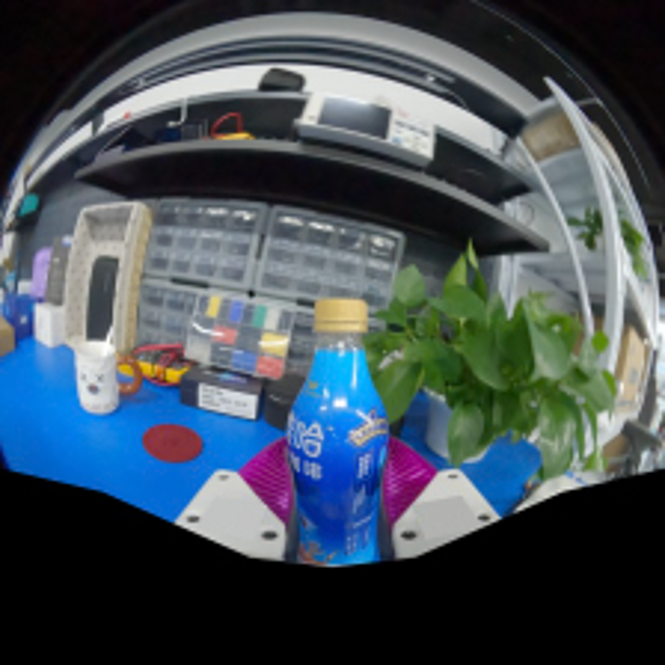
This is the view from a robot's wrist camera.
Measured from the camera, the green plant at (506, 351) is 0.225 m away.
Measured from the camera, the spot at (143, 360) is 0.406 m away.
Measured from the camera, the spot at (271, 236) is 0.472 m away.
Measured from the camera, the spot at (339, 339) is 0.112 m away.
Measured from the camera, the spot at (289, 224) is 0.473 m away.
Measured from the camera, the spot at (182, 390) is 0.376 m away.
